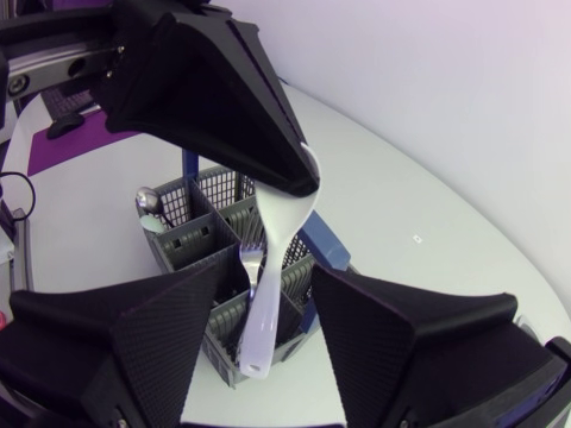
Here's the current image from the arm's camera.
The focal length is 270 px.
Euclidean the surface at (62, 157)–the surface at (381, 14) (millimeters) = 894
estimated depth of the surface at (61, 138) (millimeters) = 511
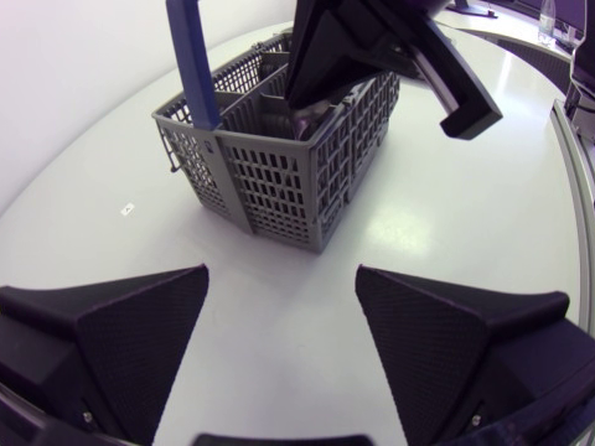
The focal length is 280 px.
Euclidean the blue handle at (192, 68)–the surface at (341, 231) (millimeters) = 180
estimated depth of the blue handle at (192, 68) (millimeters) = 132
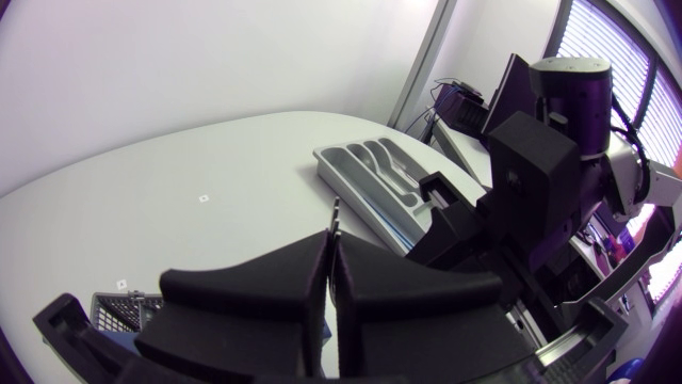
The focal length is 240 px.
Euclidean the surface at (166, 14)–the surface at (281, 156) (millimeters) = 458
estimated depth of the surface at (199, 244) (millimeters) = 345
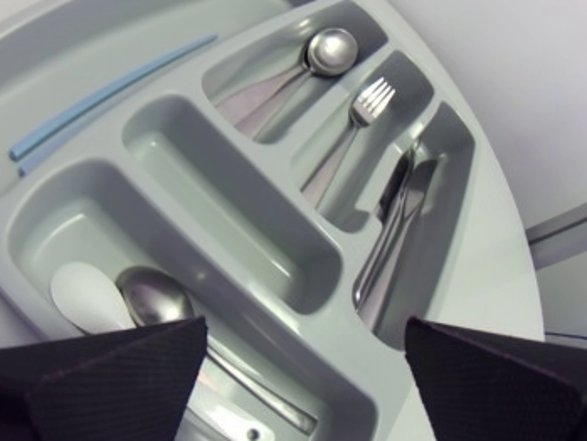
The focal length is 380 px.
Euclidean the larger metal spoon at (160, 302)–the dark-handled knife at (402, 216) (millimeters) = 207
estimated depth of the dark-handled knife at (402, 216) (millimeters) = 302
